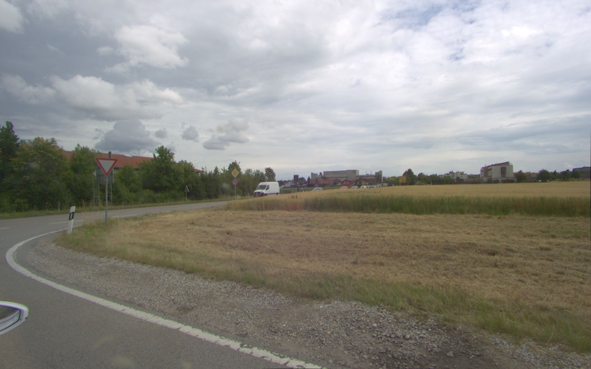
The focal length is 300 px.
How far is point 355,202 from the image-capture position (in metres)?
18.4

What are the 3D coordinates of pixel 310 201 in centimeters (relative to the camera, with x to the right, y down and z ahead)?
(94, 72, 1960)

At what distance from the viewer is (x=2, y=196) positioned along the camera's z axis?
2933 centimetres

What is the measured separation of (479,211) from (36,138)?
4000 centimetres

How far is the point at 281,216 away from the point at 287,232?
5501mm

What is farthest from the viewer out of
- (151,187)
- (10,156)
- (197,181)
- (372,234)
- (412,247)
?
(197,181)

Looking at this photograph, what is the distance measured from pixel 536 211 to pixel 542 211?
0.24m

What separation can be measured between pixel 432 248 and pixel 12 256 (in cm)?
1020

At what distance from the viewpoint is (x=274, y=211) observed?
724 inches

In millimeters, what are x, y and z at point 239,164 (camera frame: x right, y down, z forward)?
(-11629, -5044, 61733)

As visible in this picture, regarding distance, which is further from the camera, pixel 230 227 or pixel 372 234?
pixel 230 227

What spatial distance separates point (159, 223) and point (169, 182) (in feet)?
113

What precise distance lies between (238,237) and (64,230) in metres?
7.63

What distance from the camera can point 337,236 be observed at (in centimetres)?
979

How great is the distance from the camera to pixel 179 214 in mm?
17712

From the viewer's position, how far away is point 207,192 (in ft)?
169

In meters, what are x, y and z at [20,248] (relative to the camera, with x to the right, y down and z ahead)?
(-7.28, 1.49, 7.99)

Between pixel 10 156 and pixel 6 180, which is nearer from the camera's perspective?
pixel 6 180

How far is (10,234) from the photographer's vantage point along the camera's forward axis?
10.5 meters

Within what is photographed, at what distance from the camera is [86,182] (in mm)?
33738

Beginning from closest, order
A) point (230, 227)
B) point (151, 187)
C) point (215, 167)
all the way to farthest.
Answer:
point (230, 227) → point (151, 187) → point (215, 167)

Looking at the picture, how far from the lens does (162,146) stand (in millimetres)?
45181

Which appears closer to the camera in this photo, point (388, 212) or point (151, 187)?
point (388, 212)
